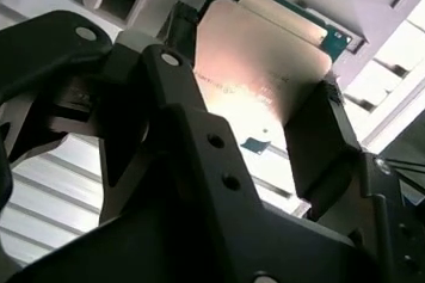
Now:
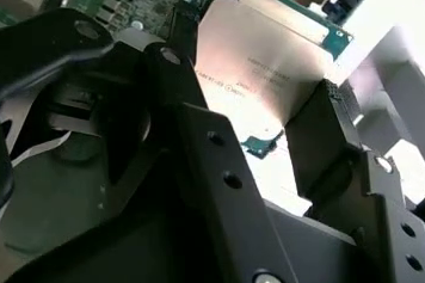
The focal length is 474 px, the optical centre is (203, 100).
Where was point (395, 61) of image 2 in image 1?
out of view
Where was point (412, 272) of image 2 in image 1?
on the gripper
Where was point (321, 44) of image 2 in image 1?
moved
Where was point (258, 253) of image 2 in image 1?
on the gripper
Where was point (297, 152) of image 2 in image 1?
on the gripper
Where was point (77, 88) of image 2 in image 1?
on the gripper
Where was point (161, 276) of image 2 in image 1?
on the gripper
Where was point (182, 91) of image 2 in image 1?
on the gripper
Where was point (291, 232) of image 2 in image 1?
on the gripper
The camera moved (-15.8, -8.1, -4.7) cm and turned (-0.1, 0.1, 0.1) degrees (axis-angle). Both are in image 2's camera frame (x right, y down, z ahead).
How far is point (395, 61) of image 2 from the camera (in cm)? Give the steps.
In image 1: out of view, so can't triangulate
Depth by eye ≈ 37.4 cm
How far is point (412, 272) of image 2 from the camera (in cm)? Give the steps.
In image 1: it moves with the camera, so can't triangulate
Depth by eye ≈ 8.3 cm
